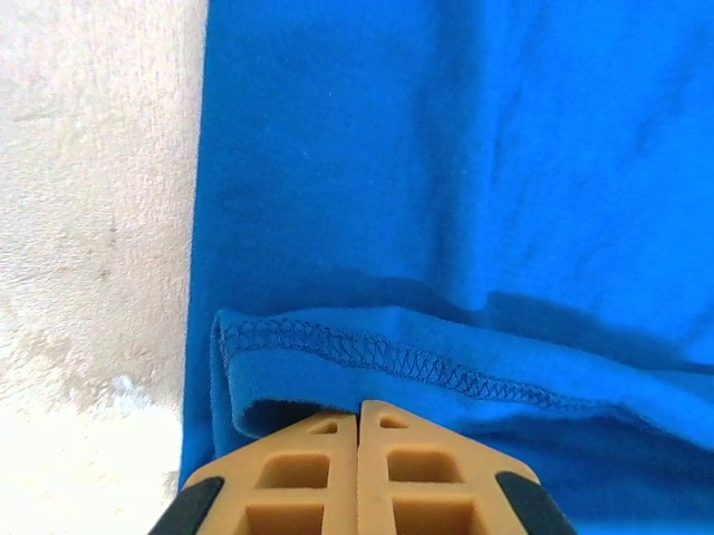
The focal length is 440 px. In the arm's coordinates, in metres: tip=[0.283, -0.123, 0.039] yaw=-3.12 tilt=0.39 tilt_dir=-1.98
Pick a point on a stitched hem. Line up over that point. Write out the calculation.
Stitched hem: at (368, 357)
Where the gripper would land: (341, 382)
Error right in the image ≈ 0.003 m
Error up in the image ≈ 0.013 m
Image right, in the arm's axes = (cos(yaw), sin(yaw)) = (cos(-3.12), sin(-3.12)) = (-1.000, -0.022)
Image up, in the arm's axes = (-sin(yaw), cos(yaw)) = (0.022, -1.000)
Move = error right * image right + error up * image up = 0.003 * (-1.000, -0.022) + 0.013 * (0.022, -1.000) = (-0.003, -0.013) m
New position = tip + move = (0.283, -0.123) + (-0.003, -0.013) = (0.280, -0.136) m
Length of the move = sqrt((-0.003)^2 + (-0.013)^2) = 0.013 m
Lined up before the move (within 0.02 m)? 0.013 < 0.02, so yes
